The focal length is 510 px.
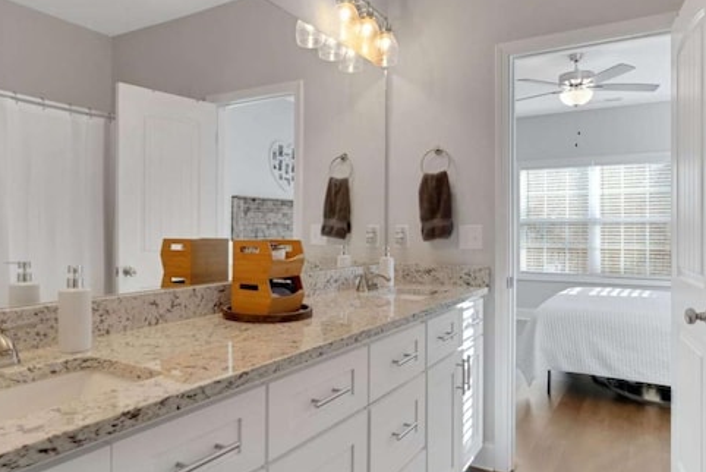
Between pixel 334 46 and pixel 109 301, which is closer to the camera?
pixel 109 301

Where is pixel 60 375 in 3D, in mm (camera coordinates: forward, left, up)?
(1036, 600, -287)

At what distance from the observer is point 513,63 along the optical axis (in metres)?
2.57

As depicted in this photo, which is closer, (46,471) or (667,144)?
(46,471)

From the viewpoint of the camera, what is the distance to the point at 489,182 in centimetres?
256

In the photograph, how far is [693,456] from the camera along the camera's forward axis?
185 cm

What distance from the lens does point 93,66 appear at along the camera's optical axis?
134cm

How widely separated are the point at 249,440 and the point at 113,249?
0.70m

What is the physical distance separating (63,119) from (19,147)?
145mm

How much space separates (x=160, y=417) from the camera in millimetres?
836

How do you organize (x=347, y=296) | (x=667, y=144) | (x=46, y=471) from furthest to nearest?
(x=667, y=144)
(x=347, y=296)
(x=46, y=471)

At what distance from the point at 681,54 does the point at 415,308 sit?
4.67 feet

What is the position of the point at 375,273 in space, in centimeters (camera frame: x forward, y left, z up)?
(252, -11, -18)

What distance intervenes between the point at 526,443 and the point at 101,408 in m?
2.65

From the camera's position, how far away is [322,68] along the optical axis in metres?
2.40

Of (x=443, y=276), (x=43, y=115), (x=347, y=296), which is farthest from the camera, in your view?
(x=443, y=276)

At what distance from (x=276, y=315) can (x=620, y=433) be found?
2461 mm

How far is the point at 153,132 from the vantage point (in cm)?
156

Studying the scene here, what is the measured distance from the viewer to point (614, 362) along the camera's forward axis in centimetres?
352

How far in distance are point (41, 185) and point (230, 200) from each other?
68 centimetres

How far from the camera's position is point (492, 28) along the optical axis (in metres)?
2.55

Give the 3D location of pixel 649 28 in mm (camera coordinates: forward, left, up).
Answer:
(2234, -1261, 885)

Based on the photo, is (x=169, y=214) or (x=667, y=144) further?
(x=667, y=144)
